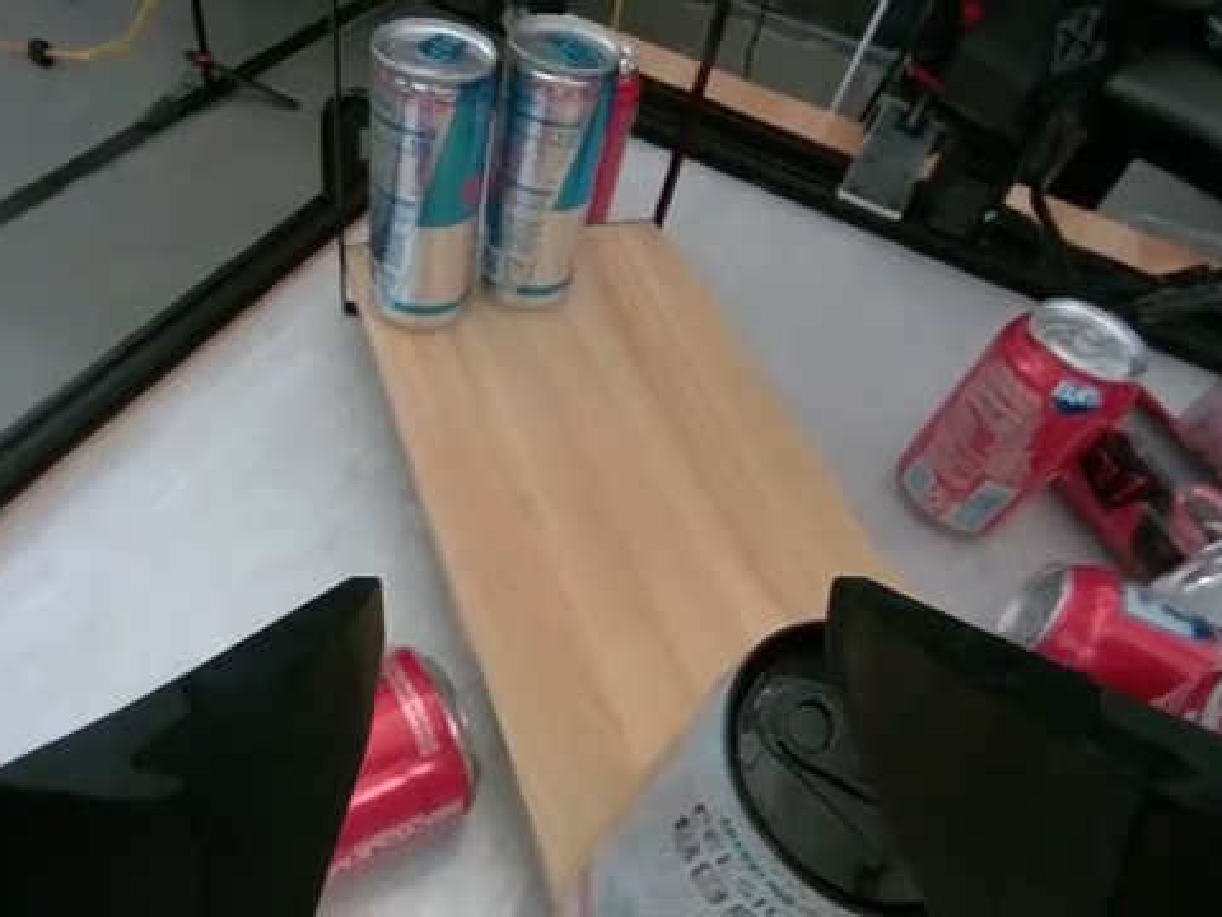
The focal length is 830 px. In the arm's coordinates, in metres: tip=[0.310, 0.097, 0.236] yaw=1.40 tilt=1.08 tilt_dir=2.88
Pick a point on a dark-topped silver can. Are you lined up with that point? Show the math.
Dark-topped silver can: at (798, 790)
Where the gripper would land if it went straight down: below the picture
Gap right in the picture ≈ 0.045 m
Gap up in the picture ≈ -0.006 m (measured in the arm's xy plane; from this camera angle, the point appears above the landing spot)
Picture right, in the arm's axes = (cos(yaw), sin(yaw)) = (cos(1.40), sin(1.40)) = (0.170, 0.985)
Picture up, in the arm's axes = (-sin(yaw), cos(yaw)) = (-0.985, 0.170)
Move = gap right × picture right + gap up × picture up = 0.045 × (0.170, 0.985) + (-0.006) × (-0.985, 0.170) = (0.014, 0.043) m
Goal = tip + move = (0.310, 0.097) + (0.014, 0.043) = (0.324, 0.140) m
Distance to move = √(0.014² + 0.043²) = 0.045 m
Lined up (within 0.02 m)? 0.045 ≥ 0.02, so no
